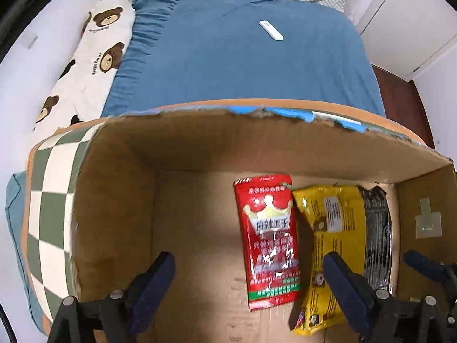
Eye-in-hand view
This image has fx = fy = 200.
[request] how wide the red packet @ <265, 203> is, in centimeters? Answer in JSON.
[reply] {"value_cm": 5.5}
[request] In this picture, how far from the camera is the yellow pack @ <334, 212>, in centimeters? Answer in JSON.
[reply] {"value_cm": 17.6}
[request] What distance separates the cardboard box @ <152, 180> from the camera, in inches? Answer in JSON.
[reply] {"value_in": 7.3}
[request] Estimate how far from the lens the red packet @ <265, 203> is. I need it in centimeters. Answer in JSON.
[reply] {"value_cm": 19.5}
